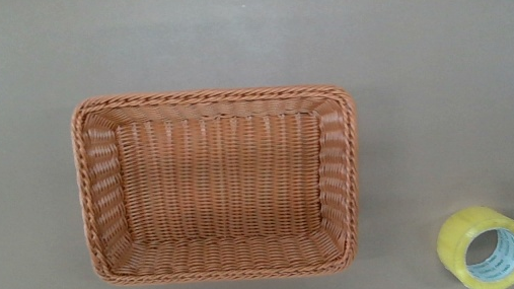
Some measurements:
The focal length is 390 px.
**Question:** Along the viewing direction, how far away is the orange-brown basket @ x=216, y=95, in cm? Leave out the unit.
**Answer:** 46.8

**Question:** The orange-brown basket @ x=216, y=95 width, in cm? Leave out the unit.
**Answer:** 24.4

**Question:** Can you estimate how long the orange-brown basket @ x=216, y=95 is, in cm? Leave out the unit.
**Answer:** 34.3

